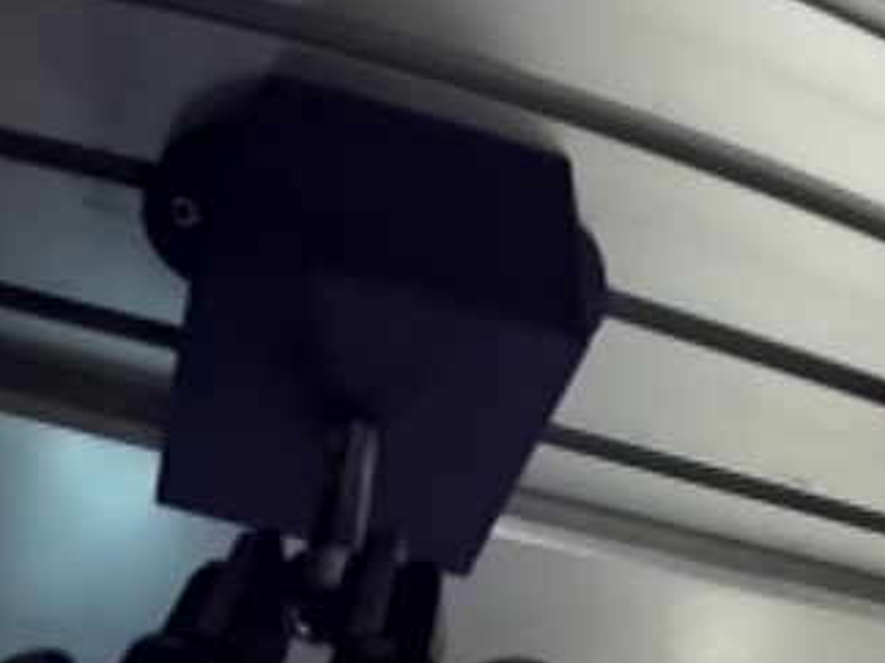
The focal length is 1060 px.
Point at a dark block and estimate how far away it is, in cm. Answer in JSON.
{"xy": [382, 253], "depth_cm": 19.3}
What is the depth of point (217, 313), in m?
0.189
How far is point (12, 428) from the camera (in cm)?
28.9
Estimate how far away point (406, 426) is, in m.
0.210
